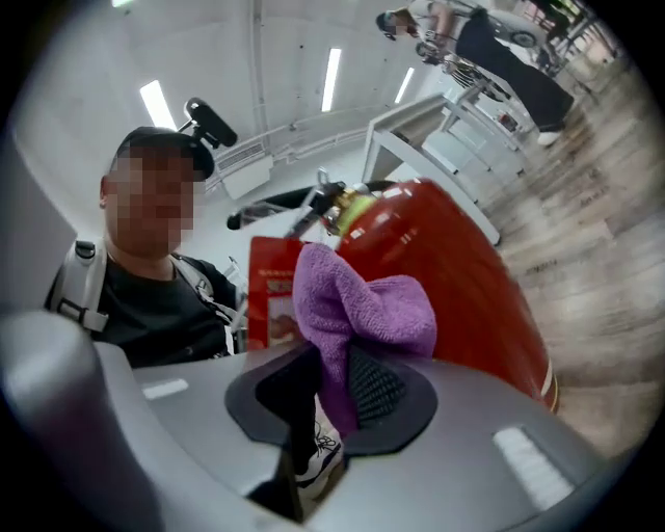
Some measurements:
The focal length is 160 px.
> Tell me the distance from the camera to pixel (335, 346).
about 0.09 m
> Give the depth of the cloth located at (357, 302) relative to the camera.
about 0.08 m
> From the camera, how far is pixel (336, 179)?
about 3.26 m
> From the camera's viewpoint, is pixel (307, 180) closer in than pixel (211, 248)? Answer yes or no.
no
> From the camera, how far is pixel (323, 284)?
about 0.09 m
> Along the viewing direction, how far away is pixel (304, 131)?
about 2.91 m
> What's the camera's distance to pixel (285, 123)?
about 2.56 m
> Please give distance of pixel (323, 284) from pixel (285, 123).
about 3.95 m
